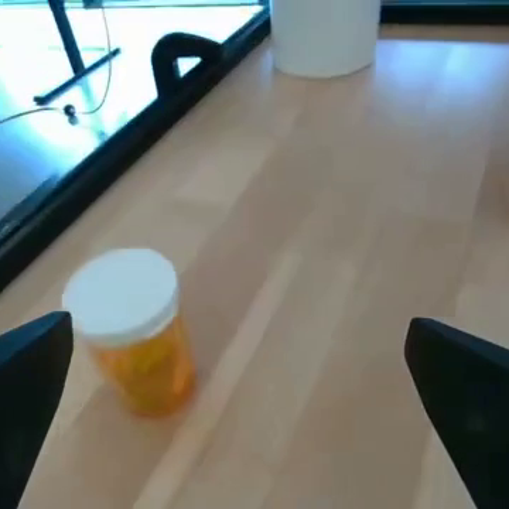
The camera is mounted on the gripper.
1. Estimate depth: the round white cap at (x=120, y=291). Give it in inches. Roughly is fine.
approximately 7 inches
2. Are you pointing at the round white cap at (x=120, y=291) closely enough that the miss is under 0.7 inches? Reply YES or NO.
NO
